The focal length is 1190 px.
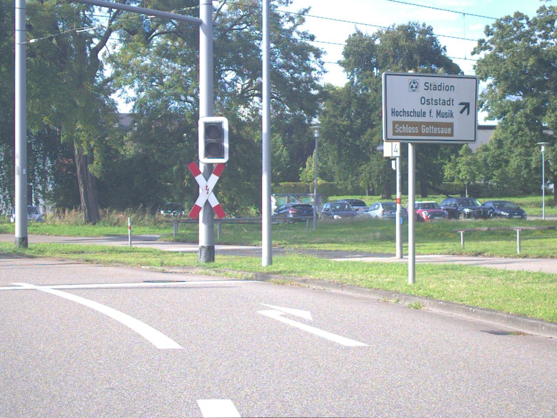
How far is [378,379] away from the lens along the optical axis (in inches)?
387

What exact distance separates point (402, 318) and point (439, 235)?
30300 mm

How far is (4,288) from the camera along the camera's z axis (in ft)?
63.1

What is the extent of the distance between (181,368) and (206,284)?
34.1 feet

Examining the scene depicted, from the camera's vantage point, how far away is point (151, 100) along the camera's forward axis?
171ft

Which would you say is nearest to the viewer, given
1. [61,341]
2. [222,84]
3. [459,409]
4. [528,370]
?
[459,409]

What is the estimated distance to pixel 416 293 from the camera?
685 inches

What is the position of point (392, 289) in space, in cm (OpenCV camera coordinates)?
(173, 122, 1813)

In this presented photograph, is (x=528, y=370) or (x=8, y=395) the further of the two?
(x=528, y=370)

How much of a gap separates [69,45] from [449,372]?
129 ft

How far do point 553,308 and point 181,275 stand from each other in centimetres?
971

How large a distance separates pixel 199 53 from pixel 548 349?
125ft

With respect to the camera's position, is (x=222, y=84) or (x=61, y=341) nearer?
(x=61, y=341)

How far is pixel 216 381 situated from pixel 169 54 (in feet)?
146

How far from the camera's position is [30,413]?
8119 mm

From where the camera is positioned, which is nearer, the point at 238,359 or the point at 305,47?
the point at 238,359

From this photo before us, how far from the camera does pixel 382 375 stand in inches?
402

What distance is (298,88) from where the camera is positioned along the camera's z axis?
53.7 metres

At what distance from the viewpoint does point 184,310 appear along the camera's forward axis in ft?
51.6

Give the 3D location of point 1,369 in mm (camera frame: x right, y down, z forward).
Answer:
(-2376, 1365, 10220)

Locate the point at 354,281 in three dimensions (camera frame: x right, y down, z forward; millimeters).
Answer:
(1261, 1195, 19869)

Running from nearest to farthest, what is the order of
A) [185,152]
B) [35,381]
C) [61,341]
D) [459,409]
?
[459,409] → [35,381] → [61,341] → [185,152]

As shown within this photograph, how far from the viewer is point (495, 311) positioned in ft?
49.1
